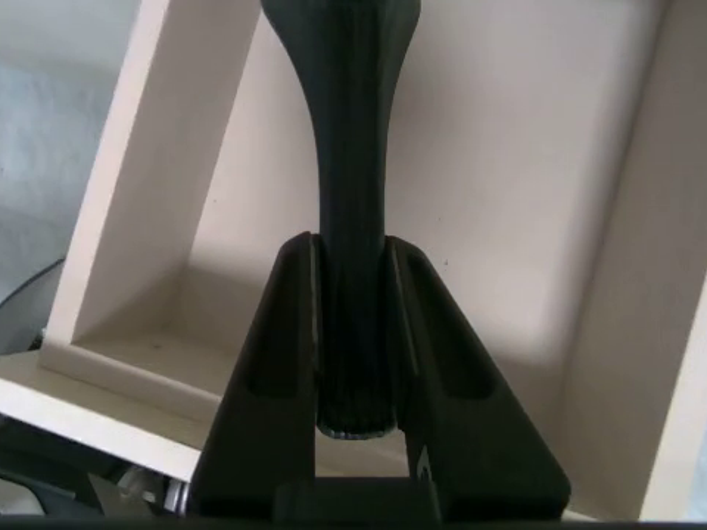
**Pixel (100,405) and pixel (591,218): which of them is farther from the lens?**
pixel (591,218)

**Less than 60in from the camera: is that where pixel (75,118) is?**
yes

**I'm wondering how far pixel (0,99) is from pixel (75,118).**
6.1in

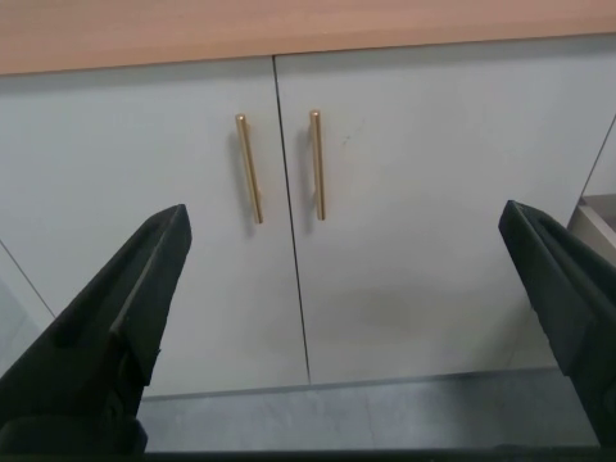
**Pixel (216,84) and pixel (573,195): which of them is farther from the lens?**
pixel (573,195)

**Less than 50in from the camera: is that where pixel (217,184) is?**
yes

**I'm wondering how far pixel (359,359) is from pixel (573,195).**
20.0in

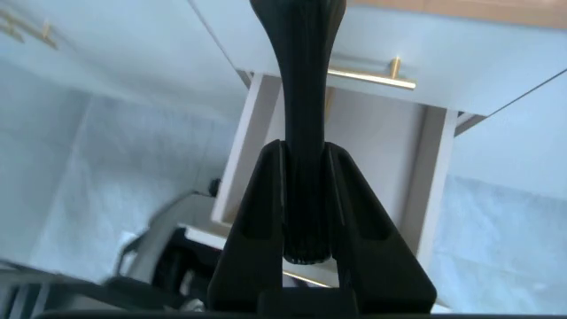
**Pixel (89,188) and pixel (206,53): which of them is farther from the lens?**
pixel (89,188)

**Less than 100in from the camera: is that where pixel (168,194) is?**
yes

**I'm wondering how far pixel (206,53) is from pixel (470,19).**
13.6in

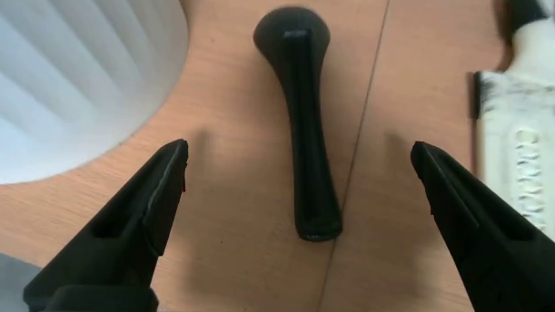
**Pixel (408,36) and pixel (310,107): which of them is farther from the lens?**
pixel (408,36)

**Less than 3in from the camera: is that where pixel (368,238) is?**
no

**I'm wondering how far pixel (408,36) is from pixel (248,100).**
4.7in

